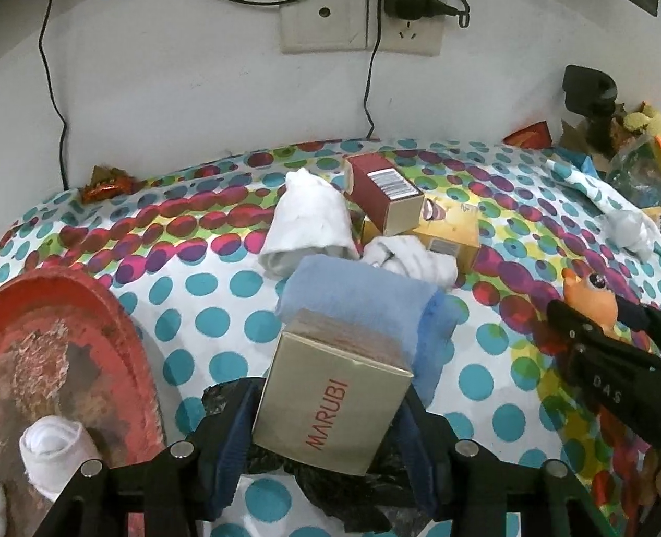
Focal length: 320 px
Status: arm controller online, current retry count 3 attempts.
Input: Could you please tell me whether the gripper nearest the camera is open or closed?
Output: Its jaws are apart, on either side of a box, so it is not fully closed.
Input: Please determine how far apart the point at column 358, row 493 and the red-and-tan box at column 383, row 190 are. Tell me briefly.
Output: Estimated: 16.8 centimeters.
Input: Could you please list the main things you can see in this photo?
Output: I can see several small boxes, a folded blue cloth, some white cloths, a red tray, colourful wrappers, black robotic gripper parts and a dotted tablecloth.
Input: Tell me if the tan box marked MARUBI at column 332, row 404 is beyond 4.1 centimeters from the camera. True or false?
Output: True
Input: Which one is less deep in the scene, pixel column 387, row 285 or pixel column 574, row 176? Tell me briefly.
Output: Looks like pixel column 387, row 285.
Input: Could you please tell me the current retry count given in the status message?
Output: The current retry count is 3 attempts.
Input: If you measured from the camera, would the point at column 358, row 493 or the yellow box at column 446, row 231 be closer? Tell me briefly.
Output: The point at column 358, row 493 is closer.
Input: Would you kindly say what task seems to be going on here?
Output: A robot appears to be handling a small box on a table cluttered with cloths and other boxes.
